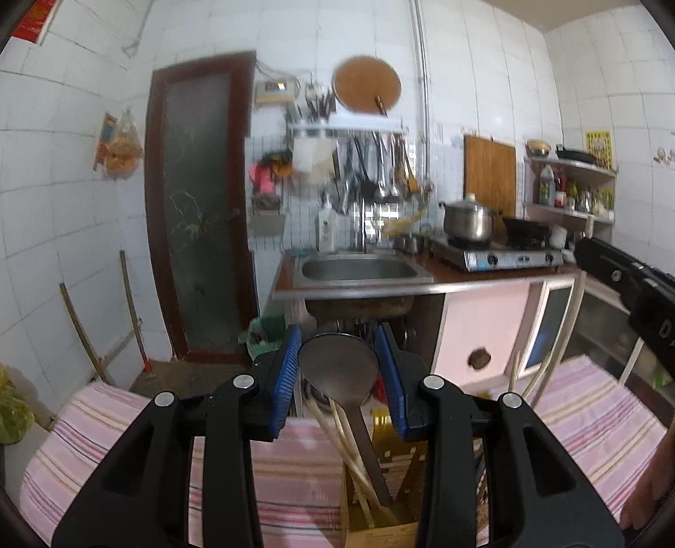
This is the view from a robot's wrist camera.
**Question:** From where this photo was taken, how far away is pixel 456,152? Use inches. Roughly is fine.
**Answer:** About 52in.

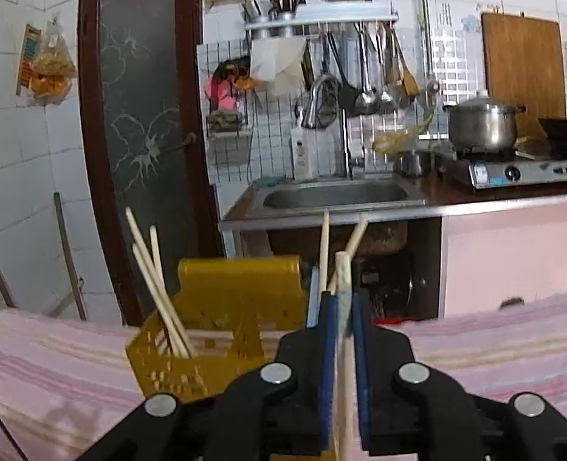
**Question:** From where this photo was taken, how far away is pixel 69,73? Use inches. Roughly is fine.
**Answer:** About 57in.

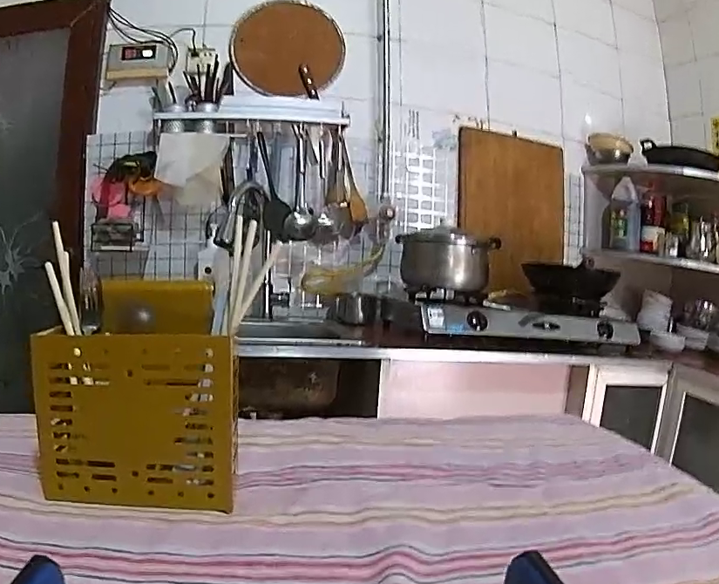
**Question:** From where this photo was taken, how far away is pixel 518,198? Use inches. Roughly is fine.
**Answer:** About 73in.

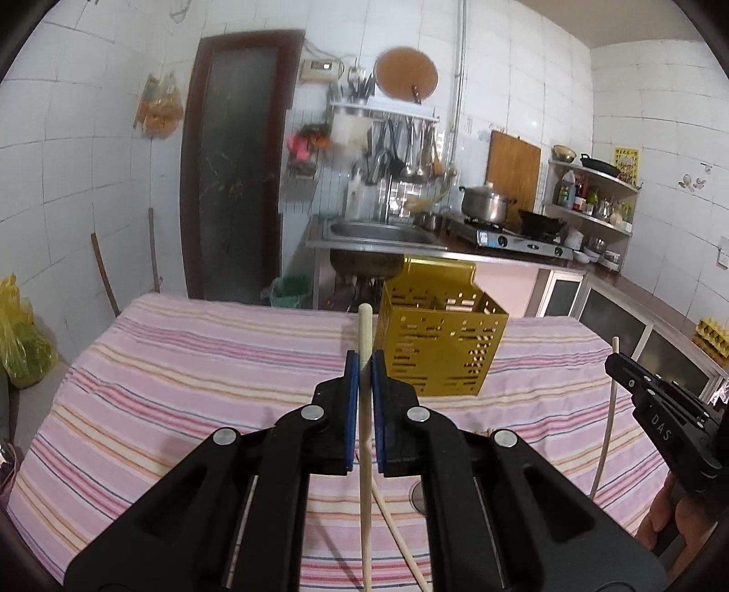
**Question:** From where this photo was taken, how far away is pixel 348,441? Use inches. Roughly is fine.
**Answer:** About 3in.

